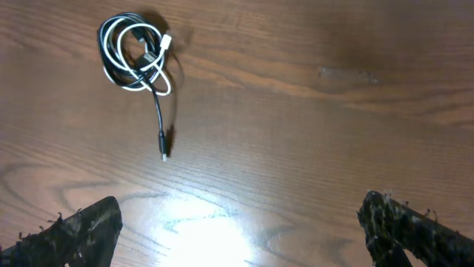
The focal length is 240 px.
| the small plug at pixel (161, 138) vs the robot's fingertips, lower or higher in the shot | higher |
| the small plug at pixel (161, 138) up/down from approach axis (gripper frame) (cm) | down by 8 |
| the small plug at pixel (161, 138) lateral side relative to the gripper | left |
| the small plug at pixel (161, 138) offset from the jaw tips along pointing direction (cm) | 24 |
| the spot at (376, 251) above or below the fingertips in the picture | below |
